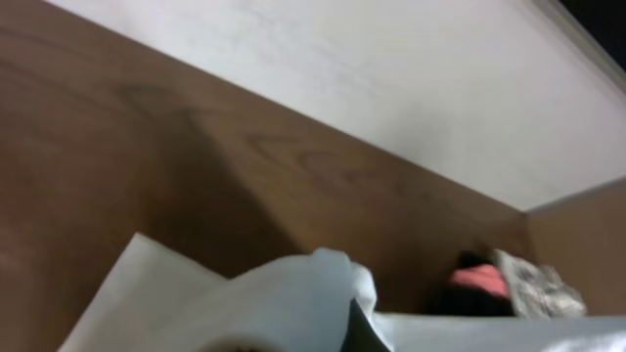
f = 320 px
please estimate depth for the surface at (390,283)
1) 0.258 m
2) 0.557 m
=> 2
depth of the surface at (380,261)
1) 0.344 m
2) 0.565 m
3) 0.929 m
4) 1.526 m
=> 2
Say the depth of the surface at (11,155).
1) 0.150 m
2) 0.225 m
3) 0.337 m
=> 3
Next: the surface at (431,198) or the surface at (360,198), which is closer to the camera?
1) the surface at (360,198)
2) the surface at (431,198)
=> 1
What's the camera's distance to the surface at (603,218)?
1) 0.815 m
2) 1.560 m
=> 1
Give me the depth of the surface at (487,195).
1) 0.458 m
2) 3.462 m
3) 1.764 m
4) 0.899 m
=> 4
